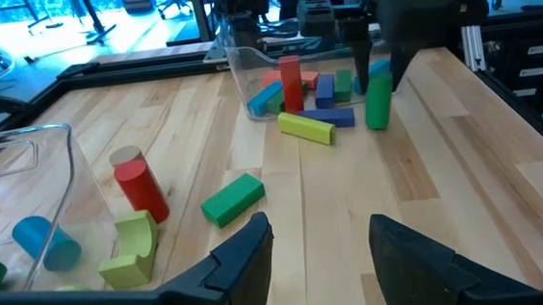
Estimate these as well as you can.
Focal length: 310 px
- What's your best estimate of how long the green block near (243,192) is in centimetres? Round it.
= 6
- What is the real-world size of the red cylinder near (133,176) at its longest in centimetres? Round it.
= 7
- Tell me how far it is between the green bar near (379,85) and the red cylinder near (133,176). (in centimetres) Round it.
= 27
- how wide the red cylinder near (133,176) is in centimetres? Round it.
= 3
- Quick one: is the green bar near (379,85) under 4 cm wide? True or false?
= true
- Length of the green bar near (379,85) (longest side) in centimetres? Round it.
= 6
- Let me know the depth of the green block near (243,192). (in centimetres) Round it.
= 31
